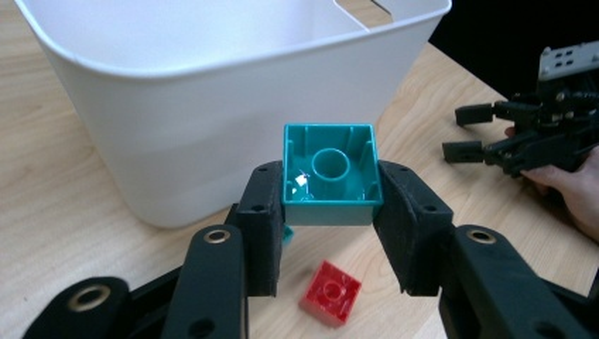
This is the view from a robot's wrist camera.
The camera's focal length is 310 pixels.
- Let me know the depth of the red brick located at (x=329, y=291). Tell me briefly.
- The depth of the red brick located at (x=329, y=291) is 211 mm.
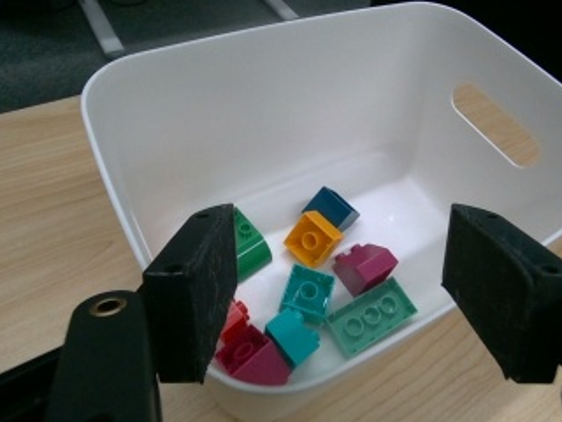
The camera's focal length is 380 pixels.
- Let me know the depth of the white tub located at (x=353, y=106). Tell me briefly.
- The depth of the white tub located at (x=353, y=106) is 316 mm.
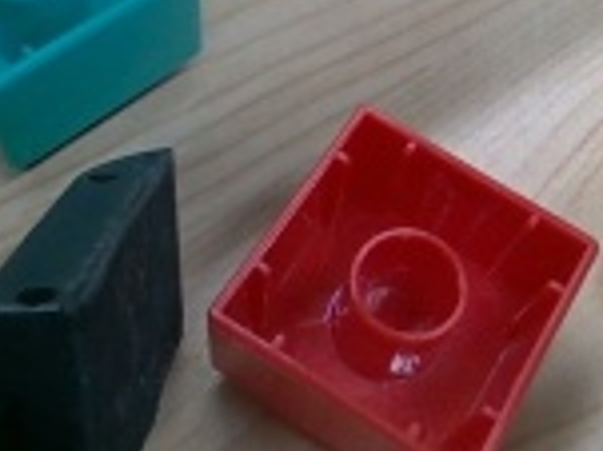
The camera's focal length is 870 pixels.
- Let me know the depth of point (x=481, y=297). Tell me briefly.
- The depth of point (x=481, y=297) is 106 mm.
